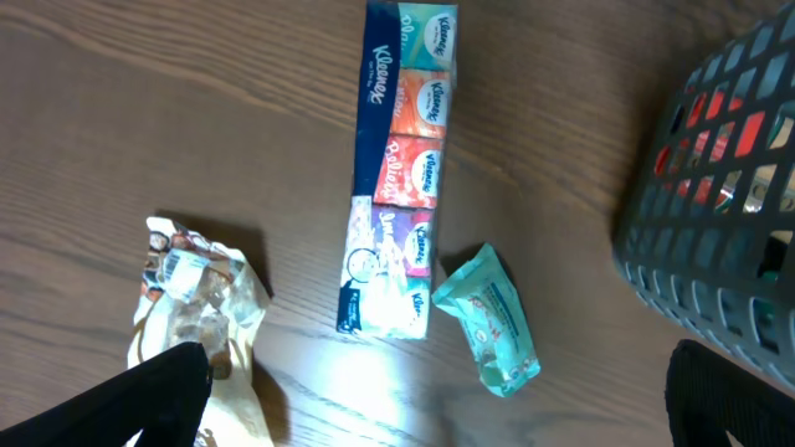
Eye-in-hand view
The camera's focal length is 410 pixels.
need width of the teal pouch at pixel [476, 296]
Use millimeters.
56 millimeters
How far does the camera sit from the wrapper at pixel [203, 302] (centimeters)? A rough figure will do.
34 centimeters
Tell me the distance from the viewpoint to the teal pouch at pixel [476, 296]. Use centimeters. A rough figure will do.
33 centimeters
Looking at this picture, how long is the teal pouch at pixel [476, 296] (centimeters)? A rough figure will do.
11 centimeters
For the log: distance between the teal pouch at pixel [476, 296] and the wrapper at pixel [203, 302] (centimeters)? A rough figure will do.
23 centimeters
